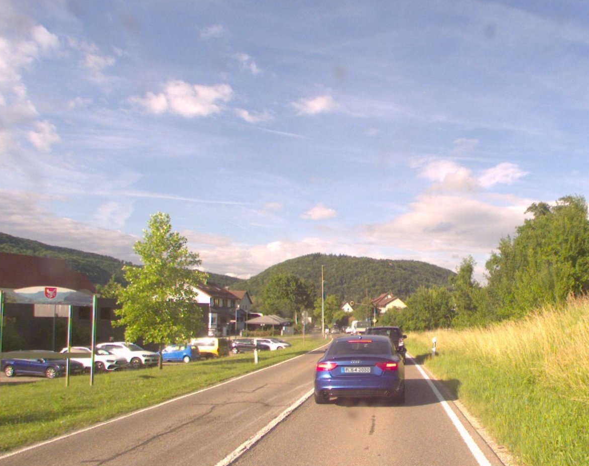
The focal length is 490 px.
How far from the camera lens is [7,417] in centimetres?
1126

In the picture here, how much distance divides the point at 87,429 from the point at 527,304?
18524 millimetres

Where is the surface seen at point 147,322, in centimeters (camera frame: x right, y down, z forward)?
(-714, 458, 2623)

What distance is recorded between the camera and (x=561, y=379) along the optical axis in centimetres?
856

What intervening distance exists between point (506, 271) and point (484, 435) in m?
22.7

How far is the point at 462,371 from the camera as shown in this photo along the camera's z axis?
1269 centimetres

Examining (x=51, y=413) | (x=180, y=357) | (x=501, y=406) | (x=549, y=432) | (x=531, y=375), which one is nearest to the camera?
(x=549, y=432)

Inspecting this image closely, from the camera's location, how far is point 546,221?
32.8 meters

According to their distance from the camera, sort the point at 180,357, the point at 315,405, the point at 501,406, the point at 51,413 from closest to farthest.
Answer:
the point at 501,406 → the point at 315,405 → the point at 51,413 → the point at 180,357

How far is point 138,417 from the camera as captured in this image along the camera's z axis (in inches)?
345

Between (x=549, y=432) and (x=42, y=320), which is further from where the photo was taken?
(x=42, y=320)

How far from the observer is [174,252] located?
88.3 ft

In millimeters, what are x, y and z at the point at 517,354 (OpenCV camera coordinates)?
(6038, 3155, 12012)

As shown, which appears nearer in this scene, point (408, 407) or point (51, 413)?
point (408, 407)

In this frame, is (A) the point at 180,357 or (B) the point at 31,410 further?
(A) the point at 180,357

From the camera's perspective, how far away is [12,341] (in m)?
39.3

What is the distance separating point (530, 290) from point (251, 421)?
17.8 meters

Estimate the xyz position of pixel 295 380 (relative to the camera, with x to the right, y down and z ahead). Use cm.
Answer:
(6, 426, 1420)

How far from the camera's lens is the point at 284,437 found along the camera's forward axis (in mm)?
6618

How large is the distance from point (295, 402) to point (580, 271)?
23.2m

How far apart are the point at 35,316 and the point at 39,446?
1803 inches

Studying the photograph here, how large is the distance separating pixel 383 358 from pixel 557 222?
94.1ft

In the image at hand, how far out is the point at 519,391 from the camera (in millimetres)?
8535
